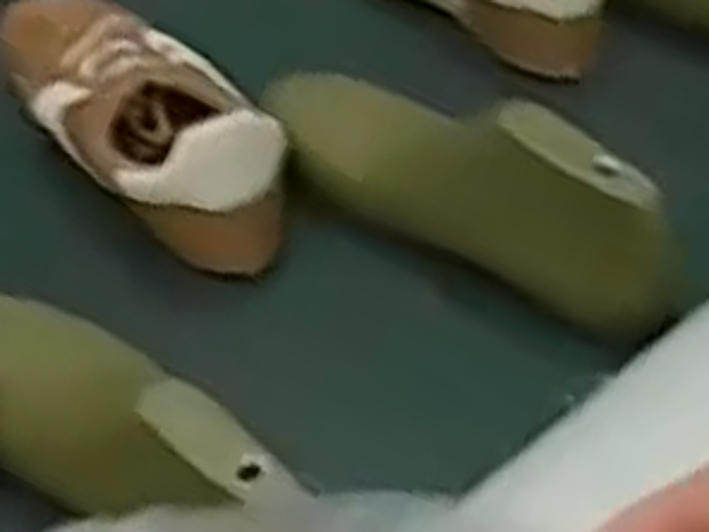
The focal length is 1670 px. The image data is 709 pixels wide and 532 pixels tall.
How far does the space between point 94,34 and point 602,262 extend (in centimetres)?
35.1

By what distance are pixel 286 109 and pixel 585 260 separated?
20.5 cm

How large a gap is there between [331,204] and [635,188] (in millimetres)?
183

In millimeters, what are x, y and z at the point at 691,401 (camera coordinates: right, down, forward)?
(149, 60, 732)

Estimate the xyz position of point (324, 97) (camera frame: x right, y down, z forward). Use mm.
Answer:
(-16, -90, 899)

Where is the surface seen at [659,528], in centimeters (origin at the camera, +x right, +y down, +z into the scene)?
(6.8, 5.8, 36.5)

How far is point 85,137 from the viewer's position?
36.27 inches

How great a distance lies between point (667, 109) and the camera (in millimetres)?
1056

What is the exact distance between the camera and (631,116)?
106.3 centimetres

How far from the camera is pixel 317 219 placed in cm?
90.7

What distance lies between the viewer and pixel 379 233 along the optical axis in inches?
35.17

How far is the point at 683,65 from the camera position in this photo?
1047 mm

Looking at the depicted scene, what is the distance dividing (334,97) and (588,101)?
9.30 inches

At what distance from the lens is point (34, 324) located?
772 mm

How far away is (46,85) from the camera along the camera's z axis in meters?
0.979

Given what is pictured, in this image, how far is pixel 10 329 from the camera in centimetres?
77.8
